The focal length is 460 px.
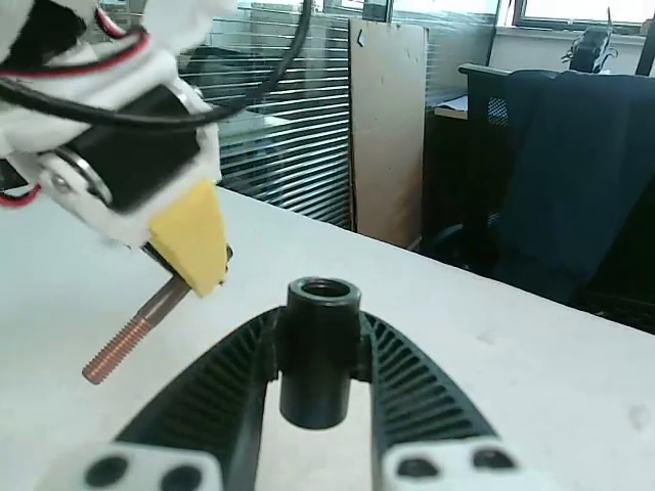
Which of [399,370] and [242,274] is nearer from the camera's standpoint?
[399,370]

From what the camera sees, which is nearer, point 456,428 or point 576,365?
point 456,428

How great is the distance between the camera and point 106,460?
2.89 inches

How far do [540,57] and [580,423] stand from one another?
2657 mm

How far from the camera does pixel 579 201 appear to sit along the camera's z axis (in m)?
0.58

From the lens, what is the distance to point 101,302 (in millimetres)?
416

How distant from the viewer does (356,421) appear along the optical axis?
0.32m

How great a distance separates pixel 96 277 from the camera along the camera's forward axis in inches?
17.75

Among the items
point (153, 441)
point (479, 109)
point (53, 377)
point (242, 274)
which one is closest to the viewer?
point (153, 441)

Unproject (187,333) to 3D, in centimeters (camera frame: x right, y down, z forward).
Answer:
(-12.3, 7.3, 38.4)

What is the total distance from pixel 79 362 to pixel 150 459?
319mm

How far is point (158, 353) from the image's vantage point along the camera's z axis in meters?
0.36

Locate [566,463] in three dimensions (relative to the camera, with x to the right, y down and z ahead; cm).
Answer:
(14.7, 13.9, 29.6)

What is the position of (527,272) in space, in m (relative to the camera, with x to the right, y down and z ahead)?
(0.269, 0.038, 0.651)

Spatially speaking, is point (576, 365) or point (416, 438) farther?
point (576, 365)

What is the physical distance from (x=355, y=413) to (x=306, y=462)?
5.4 cm

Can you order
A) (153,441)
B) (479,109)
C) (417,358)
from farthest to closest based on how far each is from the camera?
1. (479,109)
2. (417,358)
3. (153,441)

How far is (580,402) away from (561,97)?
380mm

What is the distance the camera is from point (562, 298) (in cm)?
65.6

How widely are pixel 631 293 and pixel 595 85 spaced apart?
317 millimetres

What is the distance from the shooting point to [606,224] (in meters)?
0.60

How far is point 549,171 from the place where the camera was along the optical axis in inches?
23.26

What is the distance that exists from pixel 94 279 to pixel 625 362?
488 millimetres
